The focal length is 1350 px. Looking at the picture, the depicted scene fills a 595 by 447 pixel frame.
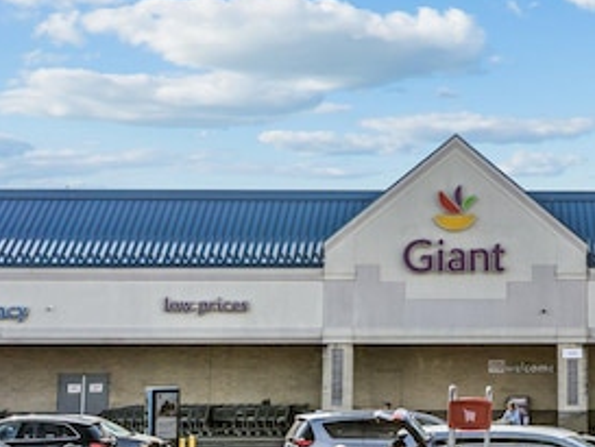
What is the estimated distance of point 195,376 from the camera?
4619cm

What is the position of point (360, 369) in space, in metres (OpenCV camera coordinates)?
(2.16, 4.94, 46.08)

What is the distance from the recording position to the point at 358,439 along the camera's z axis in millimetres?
28265

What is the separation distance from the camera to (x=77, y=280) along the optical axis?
45.0m

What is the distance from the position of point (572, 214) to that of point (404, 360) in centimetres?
780

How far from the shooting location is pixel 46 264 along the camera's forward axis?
45168 millimetres

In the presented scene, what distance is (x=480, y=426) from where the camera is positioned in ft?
50.3

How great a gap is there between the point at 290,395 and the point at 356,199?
7502mm

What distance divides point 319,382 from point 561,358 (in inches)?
328

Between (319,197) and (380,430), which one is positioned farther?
(319,197)

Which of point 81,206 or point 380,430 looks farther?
point 81,206

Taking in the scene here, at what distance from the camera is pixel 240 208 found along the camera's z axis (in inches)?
1906

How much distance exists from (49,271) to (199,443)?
747 centimetres

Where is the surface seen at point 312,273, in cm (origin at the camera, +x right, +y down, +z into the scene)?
(51, 162, 4415)

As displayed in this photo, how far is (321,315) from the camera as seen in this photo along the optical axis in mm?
44031

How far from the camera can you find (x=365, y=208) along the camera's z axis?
46092 millimetres

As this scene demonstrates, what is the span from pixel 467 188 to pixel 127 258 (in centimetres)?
1155

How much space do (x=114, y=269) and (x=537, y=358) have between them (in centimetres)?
1438

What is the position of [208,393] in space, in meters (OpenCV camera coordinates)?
(-2.96, 5.69, 46.08)

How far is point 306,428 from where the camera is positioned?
2914 cm
